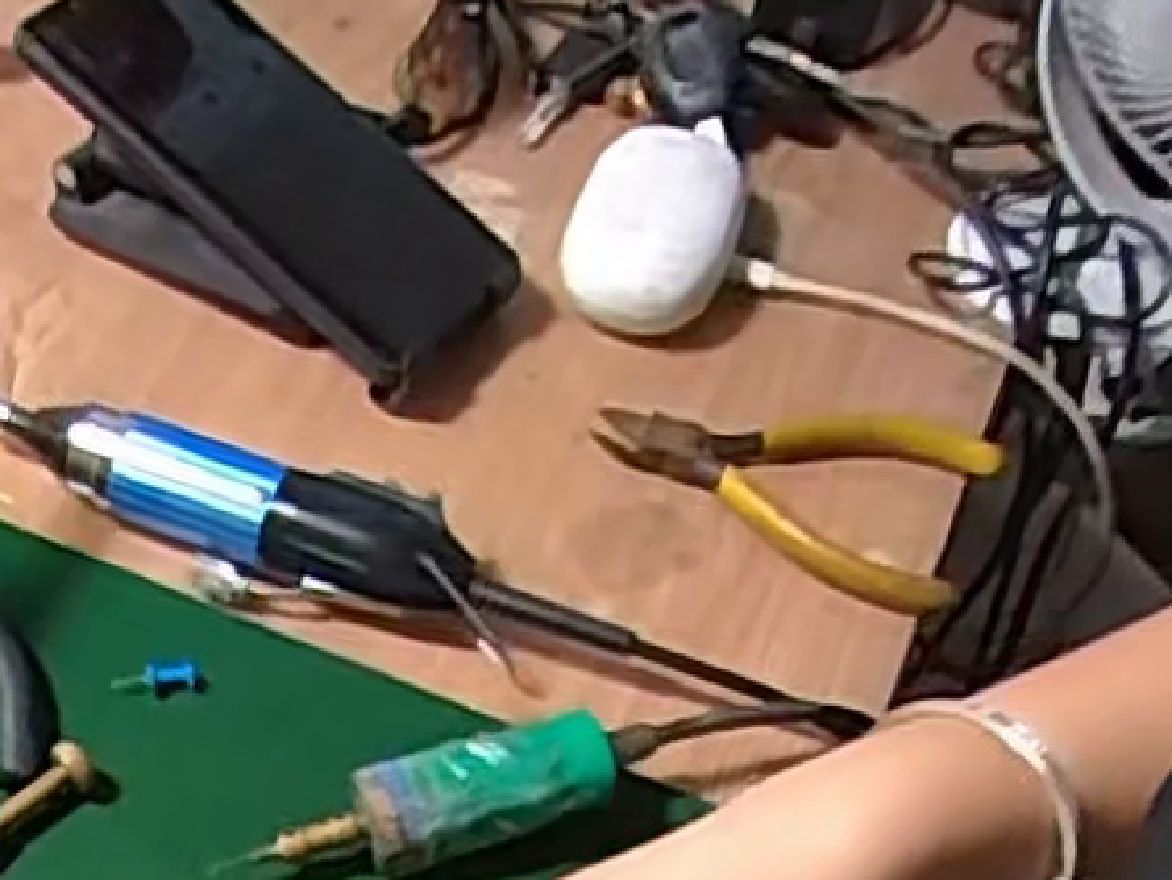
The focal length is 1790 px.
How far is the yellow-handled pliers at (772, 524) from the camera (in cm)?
58.3
